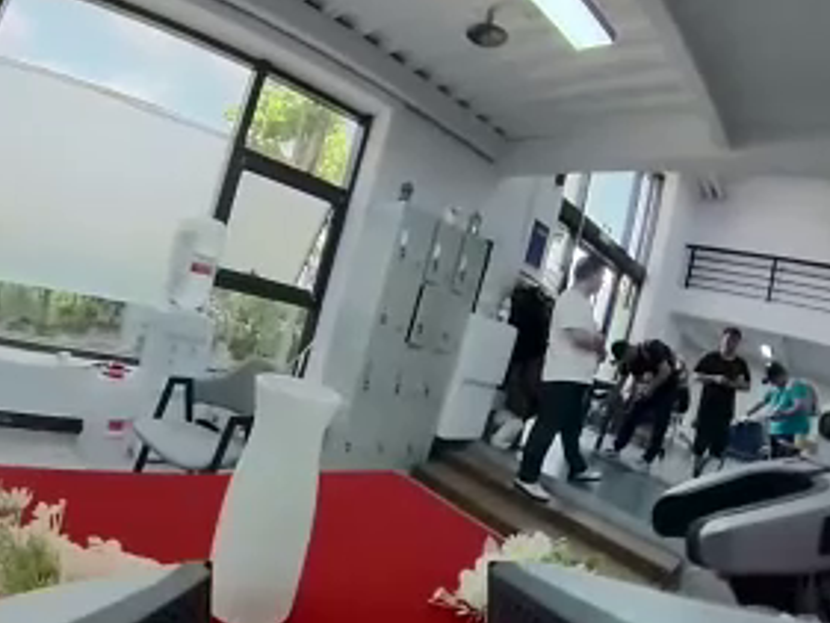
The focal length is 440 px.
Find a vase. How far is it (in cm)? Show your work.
Pixel: (279, 506)
Edge pixels: (226, 493), (315, 514)
Apparent size = sqrt((315 - 226)^2 + (514 - 493)^2) = 91 px
Real size: about 8.5 cm
Distance = focal length * real size / apparent size = 440 * 8.5 / 91 = 41.1 cm
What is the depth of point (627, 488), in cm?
334.8
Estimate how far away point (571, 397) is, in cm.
276.7
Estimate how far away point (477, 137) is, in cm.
351.5
